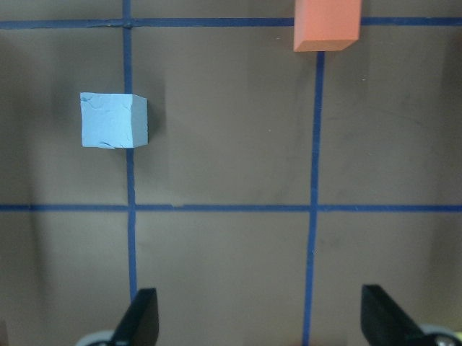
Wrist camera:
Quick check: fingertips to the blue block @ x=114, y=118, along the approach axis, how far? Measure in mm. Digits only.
227
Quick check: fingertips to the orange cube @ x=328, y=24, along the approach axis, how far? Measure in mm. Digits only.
219
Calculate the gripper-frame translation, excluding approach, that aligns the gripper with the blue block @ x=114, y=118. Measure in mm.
145 left and 94 up
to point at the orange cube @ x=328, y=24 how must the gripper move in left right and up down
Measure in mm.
89 right and 192 up
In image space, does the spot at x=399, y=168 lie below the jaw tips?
no
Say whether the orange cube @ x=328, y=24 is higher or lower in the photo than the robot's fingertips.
higher
